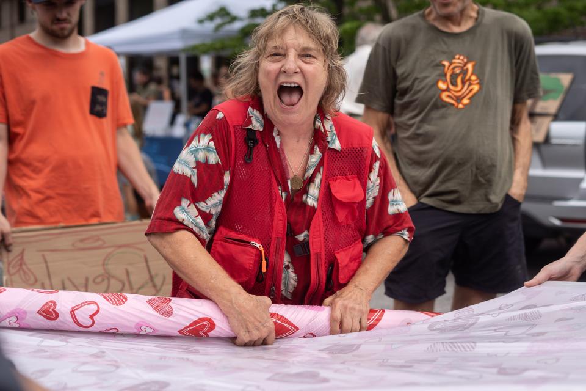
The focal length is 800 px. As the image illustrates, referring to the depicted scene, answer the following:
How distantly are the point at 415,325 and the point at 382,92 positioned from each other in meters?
1.51

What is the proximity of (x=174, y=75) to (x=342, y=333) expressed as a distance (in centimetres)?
2141

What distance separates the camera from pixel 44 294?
7.82 feet

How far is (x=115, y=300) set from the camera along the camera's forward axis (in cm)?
241

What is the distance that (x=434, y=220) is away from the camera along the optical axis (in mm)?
3645

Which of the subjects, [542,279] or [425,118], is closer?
[542,279]

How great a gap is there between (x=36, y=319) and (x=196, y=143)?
28.4 inches

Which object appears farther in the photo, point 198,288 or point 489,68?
point 489,68

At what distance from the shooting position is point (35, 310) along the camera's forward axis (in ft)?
7.66

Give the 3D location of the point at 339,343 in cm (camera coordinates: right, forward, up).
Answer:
(14, 241, -45)

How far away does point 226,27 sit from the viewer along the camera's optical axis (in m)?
13.6

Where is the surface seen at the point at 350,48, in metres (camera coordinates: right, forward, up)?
(0.82, 11.34, 2.09)

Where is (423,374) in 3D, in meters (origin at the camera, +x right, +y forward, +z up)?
(0.31, 1.89, -0.43)

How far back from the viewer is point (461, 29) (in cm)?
367

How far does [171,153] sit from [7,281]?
8306 mm

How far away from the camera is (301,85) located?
2.62 meters

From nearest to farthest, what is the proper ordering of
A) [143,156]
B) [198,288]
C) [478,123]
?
[198,288], [478,123], [143,156]

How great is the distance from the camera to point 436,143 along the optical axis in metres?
3.61

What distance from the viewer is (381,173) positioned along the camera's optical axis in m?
2.78

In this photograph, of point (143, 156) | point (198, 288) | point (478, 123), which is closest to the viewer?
point (198, 288)

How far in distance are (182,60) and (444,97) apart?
468 inches

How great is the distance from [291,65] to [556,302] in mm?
1141

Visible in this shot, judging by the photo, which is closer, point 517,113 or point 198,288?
point 198,288
